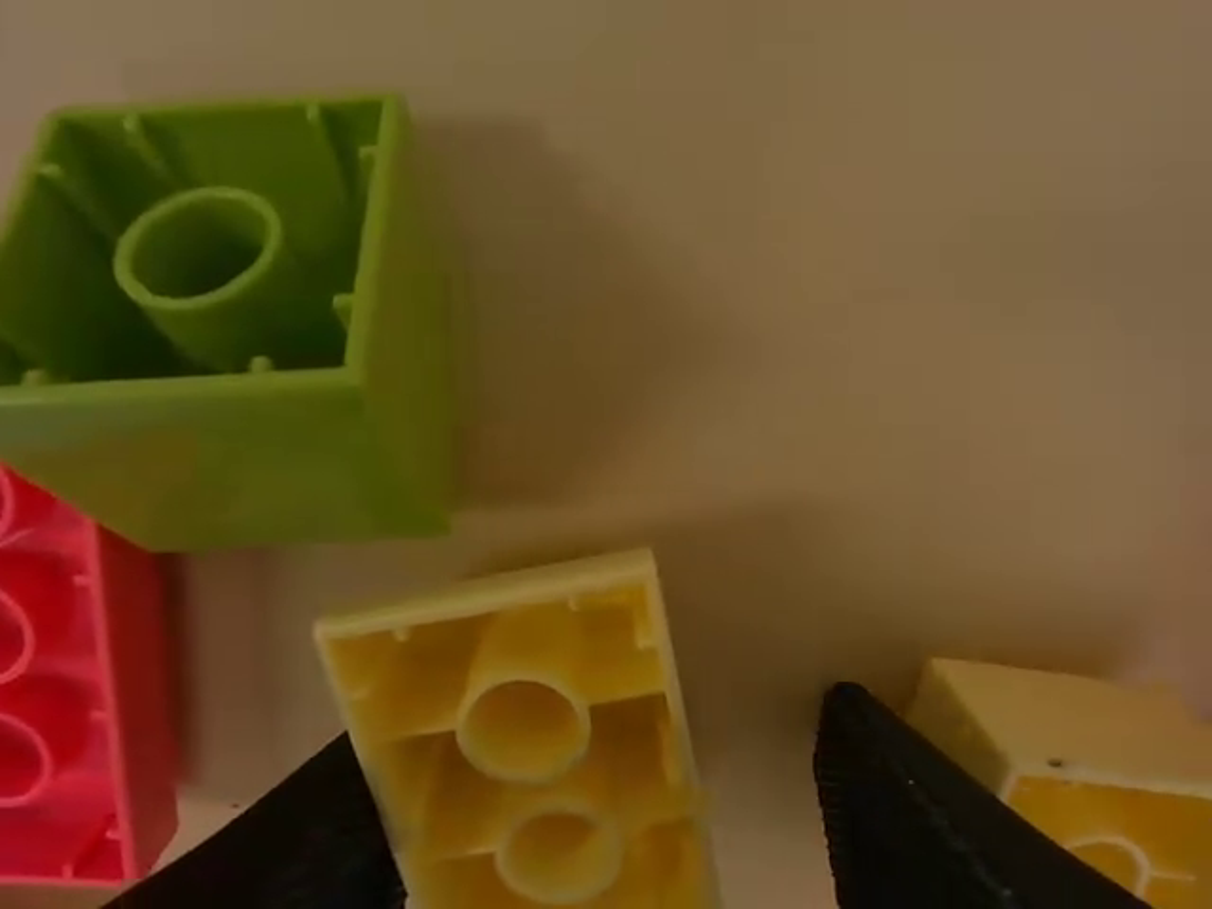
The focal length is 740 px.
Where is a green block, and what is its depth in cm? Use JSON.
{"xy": [224, 339], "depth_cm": 6.2}
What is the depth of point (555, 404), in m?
0.086
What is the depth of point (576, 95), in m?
0.077
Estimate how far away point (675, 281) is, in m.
0.083
